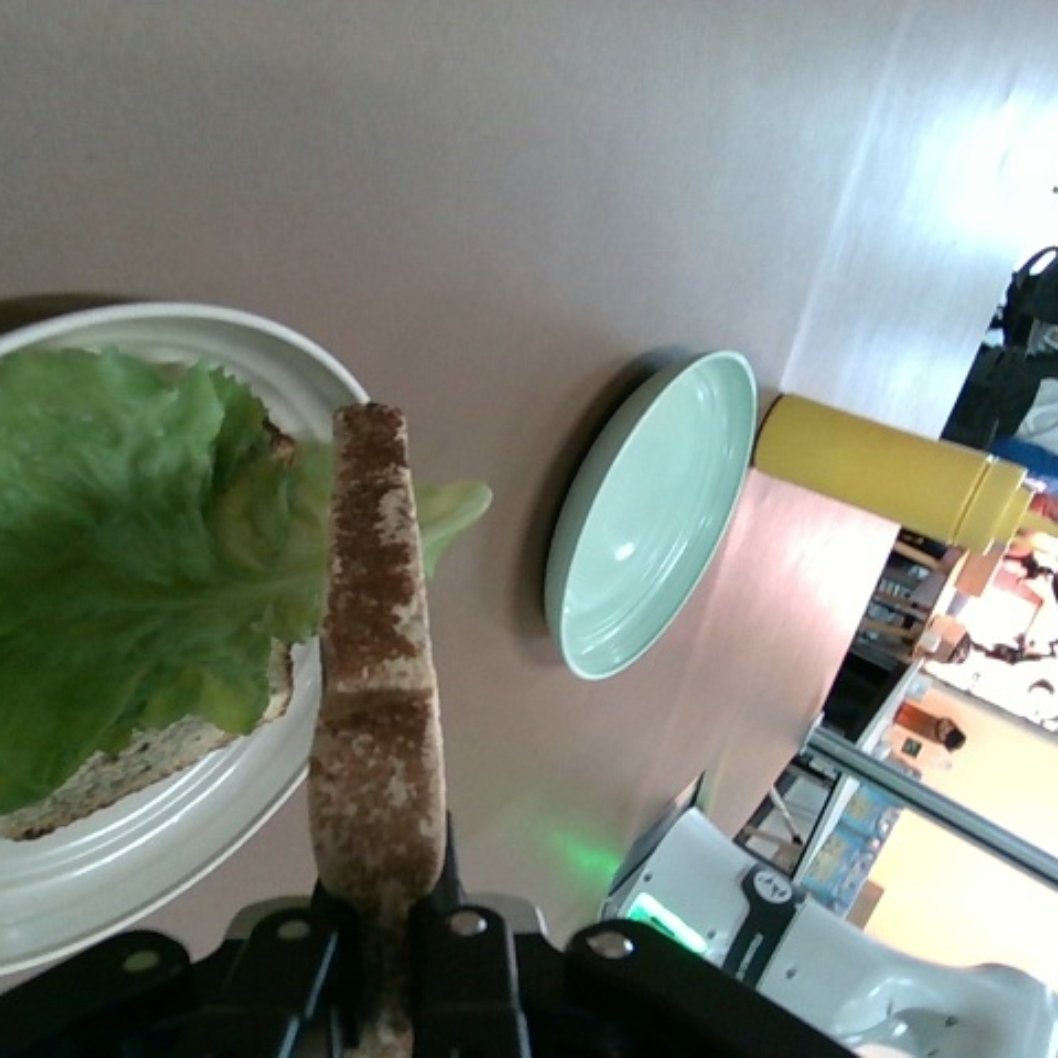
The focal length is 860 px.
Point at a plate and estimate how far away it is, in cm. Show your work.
Pixel: (649, 508)
Edge pixels: (567, 659), (732, 352)
Apparent size = √((732 − 567)² + (659 − 352)²) = 349 px
True size ≈ 18.8 cm
Distance from the camera = focal length × true size / apparent size = 860 × 18.8 / 349 = 46.3 cm
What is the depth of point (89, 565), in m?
0.199
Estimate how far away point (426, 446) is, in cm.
33.2
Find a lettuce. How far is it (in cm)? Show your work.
Pixel: (100, 545)
Edge pixels: (78, 766), (106, 351)
Apparent size = √((106 − 78)² + (766 − 351)²) = 416 px
True size ≈ 9.4 cm
Distance from the camera = focal length × true size / apparent size = 860 × 9.4 / 416 = 19.4 cm
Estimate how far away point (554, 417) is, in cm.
39.5
